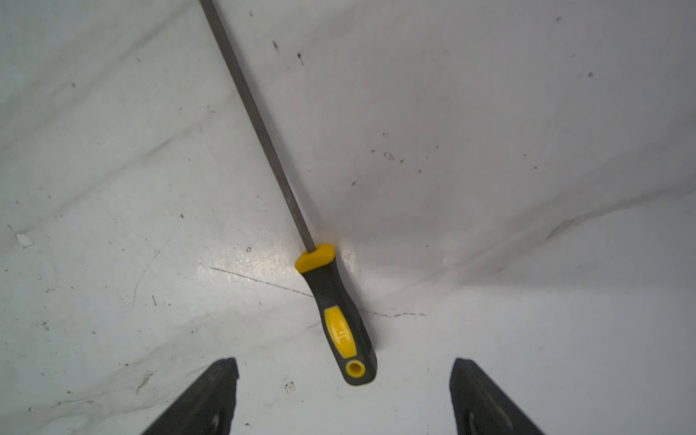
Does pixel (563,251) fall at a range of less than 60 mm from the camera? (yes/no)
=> no
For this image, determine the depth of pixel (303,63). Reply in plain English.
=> Seen from the camera, pixel (303,63) lies at a depth of 102 mm.
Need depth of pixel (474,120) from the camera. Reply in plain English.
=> The z-distance from the camera to pixel (474,120) is 103 mm.
